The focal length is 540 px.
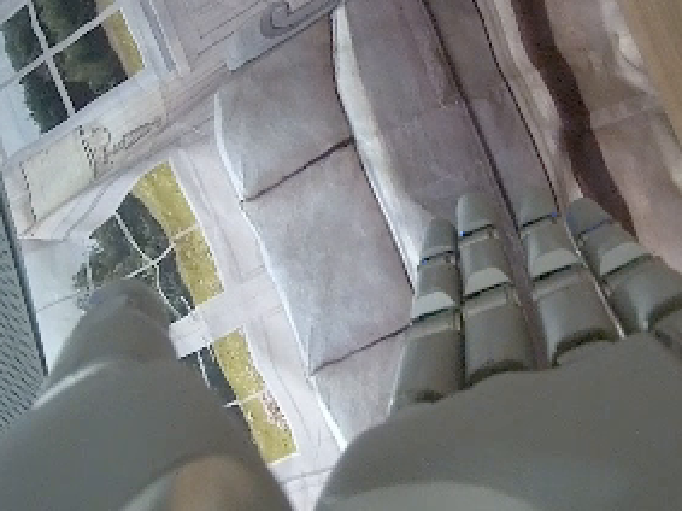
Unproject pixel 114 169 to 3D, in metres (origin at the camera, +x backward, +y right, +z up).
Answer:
(-0.730, -0.269, 0.098)

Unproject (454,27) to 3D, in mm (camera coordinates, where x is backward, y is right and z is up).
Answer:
(-542, 120, 218)

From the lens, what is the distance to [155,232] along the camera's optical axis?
2.288ft

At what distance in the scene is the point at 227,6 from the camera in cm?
72.6

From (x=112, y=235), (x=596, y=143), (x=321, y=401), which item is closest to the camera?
(x=596, y=143)

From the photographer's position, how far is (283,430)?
0.637 meters

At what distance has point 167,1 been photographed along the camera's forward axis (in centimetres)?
75.3

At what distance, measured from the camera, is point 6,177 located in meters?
0.850

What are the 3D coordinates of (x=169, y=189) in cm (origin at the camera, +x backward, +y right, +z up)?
(-65.6, -18.5, 7.0)

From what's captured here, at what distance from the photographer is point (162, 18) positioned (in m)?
0.756

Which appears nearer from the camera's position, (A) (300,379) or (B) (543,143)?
(B) (543,143)

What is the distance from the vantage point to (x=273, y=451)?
65.1 cm

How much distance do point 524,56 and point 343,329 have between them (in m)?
0.323

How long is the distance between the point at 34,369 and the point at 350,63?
1.399 meters

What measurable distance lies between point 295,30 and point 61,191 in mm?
391

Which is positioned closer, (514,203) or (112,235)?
(514,203)

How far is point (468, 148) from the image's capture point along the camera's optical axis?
20.75 inches

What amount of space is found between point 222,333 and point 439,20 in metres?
0.399

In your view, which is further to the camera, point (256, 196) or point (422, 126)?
point (256, 196)

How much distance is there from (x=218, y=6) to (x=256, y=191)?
0.269m

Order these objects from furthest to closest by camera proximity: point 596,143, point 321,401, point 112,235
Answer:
point 112,235 → point 321,401 → point 596,143

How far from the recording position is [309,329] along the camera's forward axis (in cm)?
59.6

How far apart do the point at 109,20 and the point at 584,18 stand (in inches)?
24.13
